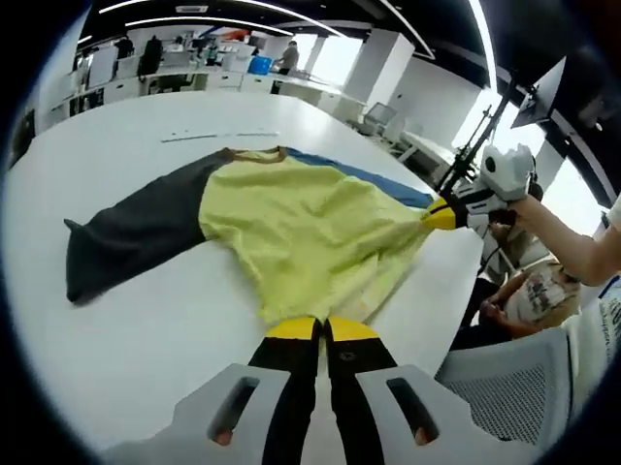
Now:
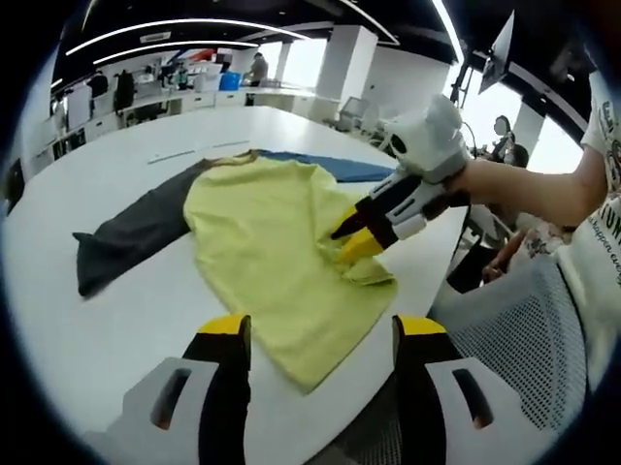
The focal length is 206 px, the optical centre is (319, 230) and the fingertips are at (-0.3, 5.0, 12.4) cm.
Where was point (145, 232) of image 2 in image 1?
[149, 232]
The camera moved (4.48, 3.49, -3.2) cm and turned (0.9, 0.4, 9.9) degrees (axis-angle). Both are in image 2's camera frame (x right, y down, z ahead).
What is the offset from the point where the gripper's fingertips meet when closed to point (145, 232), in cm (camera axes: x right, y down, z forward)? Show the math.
In image 1: (149, 232)
Lens distortion: too large to triangulate
Depth ≈ 20.1 cm
Right of the camera ≈ -23.1 cm
Down from the camera ≈ 0.2 cm
From the fingertips = (right, down, depth) − fingertips = (-23.1, 0.2, 20.1) − (-0.3, 5.0, 12.4) = (-22.8, -4.8, 7.7) cm
Between the fingers? no
